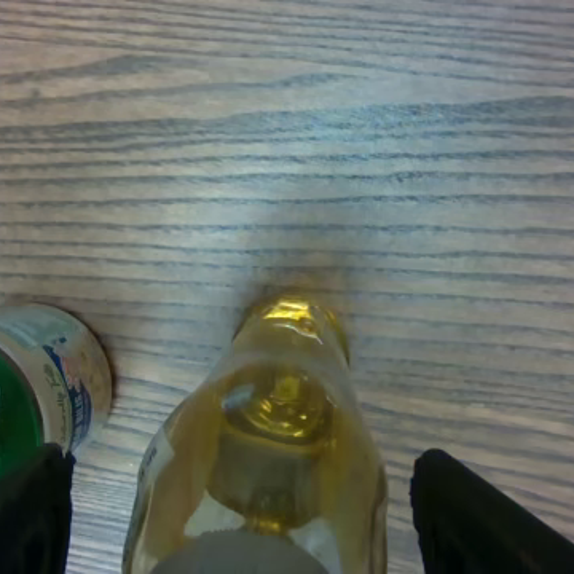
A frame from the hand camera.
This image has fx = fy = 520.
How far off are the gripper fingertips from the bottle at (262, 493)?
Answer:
about 1.9 cm
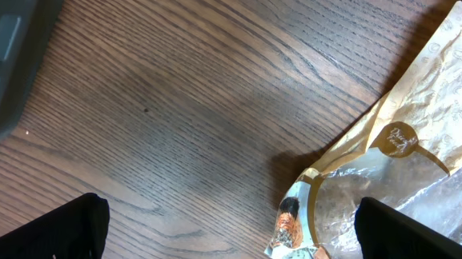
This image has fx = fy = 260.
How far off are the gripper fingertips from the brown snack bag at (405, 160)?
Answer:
about 12.7 cm
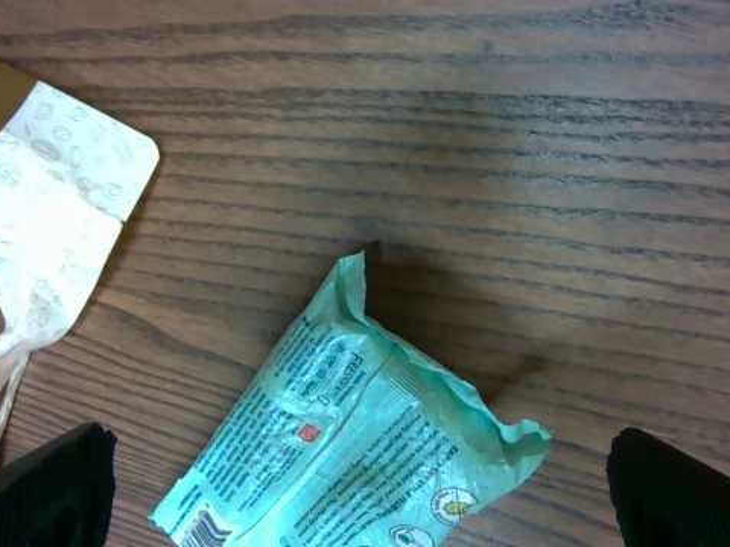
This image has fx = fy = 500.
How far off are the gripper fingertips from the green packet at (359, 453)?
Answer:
about 4.2 cm
